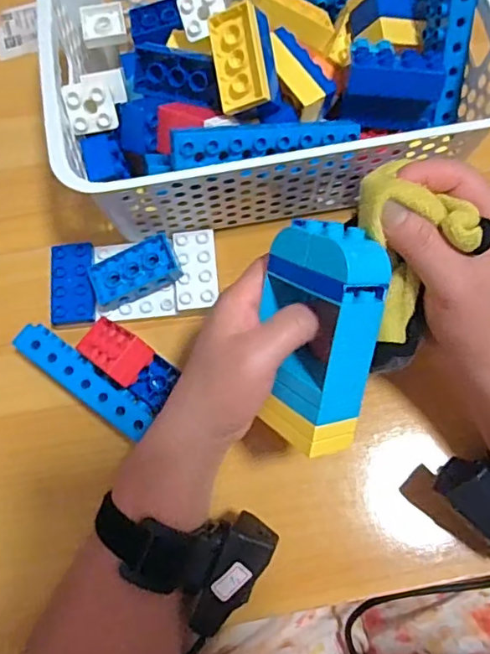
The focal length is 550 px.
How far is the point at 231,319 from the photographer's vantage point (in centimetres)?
31.6

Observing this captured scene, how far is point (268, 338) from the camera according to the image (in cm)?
29.5

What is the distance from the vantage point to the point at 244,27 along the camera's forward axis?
1.171 ft

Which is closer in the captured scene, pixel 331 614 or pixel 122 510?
pixel 122 510

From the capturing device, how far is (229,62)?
36.4cm

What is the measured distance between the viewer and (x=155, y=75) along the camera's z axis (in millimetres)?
392

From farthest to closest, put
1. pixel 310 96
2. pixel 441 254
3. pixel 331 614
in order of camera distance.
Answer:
1. pixel 331 614
2. pixel 310 96
3. pixel 441 254

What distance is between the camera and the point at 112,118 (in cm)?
37.0

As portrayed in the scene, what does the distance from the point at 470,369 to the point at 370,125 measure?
204mm

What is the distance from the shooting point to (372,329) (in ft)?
0.953

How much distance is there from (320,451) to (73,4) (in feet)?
1.213

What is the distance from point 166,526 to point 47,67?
0.989 feet

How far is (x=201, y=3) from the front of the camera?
0.383 metres

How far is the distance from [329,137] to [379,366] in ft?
0.509

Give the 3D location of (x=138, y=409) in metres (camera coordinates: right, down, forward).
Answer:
(-0.074, 0.057, 0.382)

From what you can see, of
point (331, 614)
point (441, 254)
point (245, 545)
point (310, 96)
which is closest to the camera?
point (441, 254)

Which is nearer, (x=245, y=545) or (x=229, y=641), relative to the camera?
(x=245, y=545)

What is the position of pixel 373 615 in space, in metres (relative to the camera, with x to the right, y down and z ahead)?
(0.103, 0.230, 0.447)

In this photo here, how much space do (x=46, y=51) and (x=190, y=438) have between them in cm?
27.3

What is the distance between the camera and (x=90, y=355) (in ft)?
1.307

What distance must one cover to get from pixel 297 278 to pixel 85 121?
0.622 feet

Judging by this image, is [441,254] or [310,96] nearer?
[441,254]

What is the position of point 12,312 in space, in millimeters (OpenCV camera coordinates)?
(-183, -12, 432)
